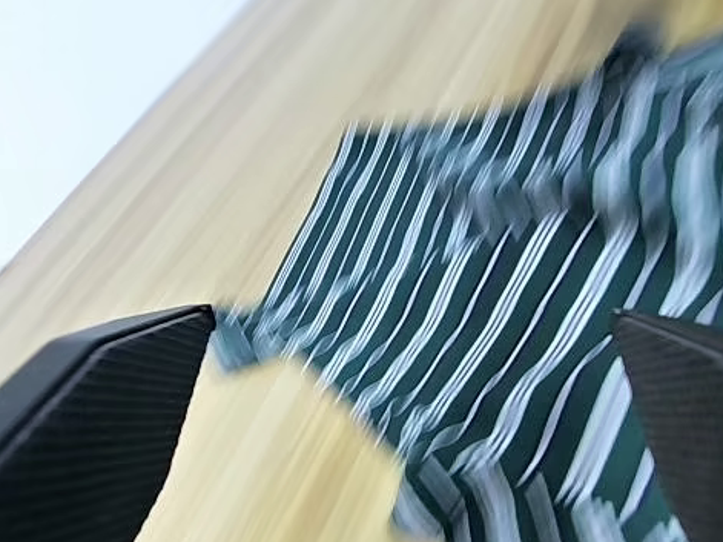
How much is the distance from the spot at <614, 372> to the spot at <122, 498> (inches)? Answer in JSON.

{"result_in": 7.2}

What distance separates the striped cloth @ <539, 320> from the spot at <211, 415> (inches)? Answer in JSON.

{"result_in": 8.7}

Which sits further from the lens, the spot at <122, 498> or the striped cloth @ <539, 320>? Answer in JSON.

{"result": "striped cloth @ <539, 320>"}

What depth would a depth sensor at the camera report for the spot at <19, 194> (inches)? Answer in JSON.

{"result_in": 28.6}

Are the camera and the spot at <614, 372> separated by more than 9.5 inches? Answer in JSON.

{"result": false}

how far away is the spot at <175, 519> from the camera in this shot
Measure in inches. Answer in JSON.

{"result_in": 11.1}

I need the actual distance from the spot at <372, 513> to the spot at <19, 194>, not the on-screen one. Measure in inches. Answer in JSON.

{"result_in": 29.7}

